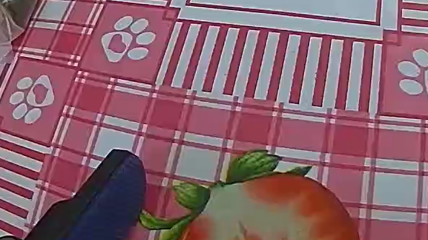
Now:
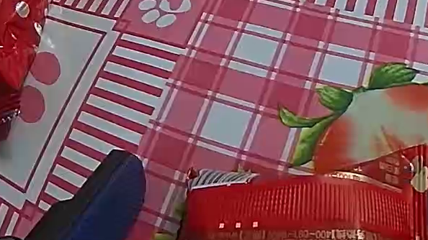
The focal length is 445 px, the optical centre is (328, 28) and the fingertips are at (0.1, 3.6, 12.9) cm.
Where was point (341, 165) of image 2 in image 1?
out of view
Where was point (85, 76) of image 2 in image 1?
out of view
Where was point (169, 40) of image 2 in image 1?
[36, 138]
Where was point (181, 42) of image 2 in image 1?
[46, 139]
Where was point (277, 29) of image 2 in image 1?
[133, 119]
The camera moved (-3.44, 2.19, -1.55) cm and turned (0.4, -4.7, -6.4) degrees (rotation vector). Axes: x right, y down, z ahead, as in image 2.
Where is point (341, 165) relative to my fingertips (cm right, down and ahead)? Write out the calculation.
In image 1: out of view, so can't triangulate
Depth by eye ~ 11.6 cm
Right of the camera = (x - centre x) * depth / focal length = (341 - 328) * 11.6 / 445 = 0.3 cm
Down from the camera = (y - centre y) * depth / focal length = (165 - 28) * 11.6 / 445 = 3.6 cm
From the fingertips = (right, down, depth) - fingertips = (0.3, 3.6, 11.6) - (0.1, 3.6, 12.9) = (0.2, 0.0, -1.3) cm
Would closing now pinch that exact spot? yes
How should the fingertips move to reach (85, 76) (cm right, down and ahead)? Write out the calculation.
In image 1: out of view, so can't triangulate
Depth by eye ~ 13.1 cm
Right of the camera ~ -8.0 cm
Down from the camera ~ 1.6 cm
From the fingertips = (right, down, depth) - fingertips = (-8.0, 1.6, 13.1) - (0.1, 3.6, 12.9) = (-8.1, -2.0, 0.2) cm
Would closing now pinch that exact spot? no
